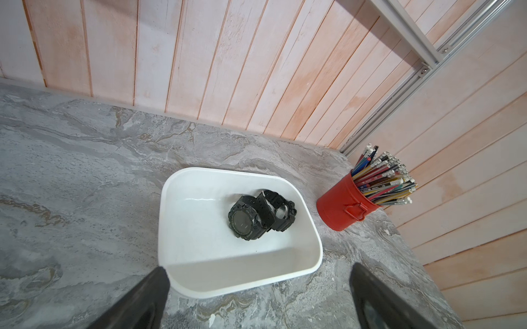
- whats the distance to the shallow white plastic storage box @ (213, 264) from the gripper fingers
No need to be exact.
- 0.20 m
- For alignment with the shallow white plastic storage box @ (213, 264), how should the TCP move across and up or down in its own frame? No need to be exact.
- 0.07 m left; 0.15 m down
